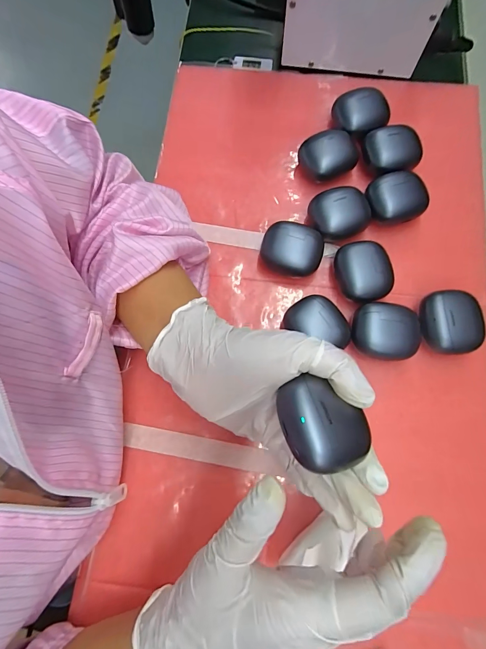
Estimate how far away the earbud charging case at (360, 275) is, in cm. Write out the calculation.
Edge pixels: (363, 241), (363, 303)
Real span ~ 5.8 cm
Span in pixels = 303 - 241 = 62 px
Focal length ~ 330 px
Depth = focal length * real span / span in pixels = 330 * 5.8 / 62 = 30.9 cm
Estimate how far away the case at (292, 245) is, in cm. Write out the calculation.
Edge pixels: (260, 248), (324, 248)
Real span ~ 6.1 cm
Span in pixels = 324 - 260 = 64 px
Depth = focal length * real span / span in pixels = 330 * 6.1 / 64 = 31.5 cm
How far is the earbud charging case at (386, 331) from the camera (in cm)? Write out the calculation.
Edge pixels: (351, 331), (420, 331)
Real span ~ 6.1 cm
Span in pixels = 420 - 351 = 69 px
Depth = focal length * real span / span in pixels = 330 * 6.1 / 69 = 29.2 cm
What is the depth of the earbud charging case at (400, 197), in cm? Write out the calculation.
Edge pixels: (365, 196), (429, 196)
Real span ~ 6.3 cm
Span in pixels = 429 - 365 = 64 px
Depth = focal length * real span / span in pixels = 330 * 6.3 / 64 = 32.5 cm
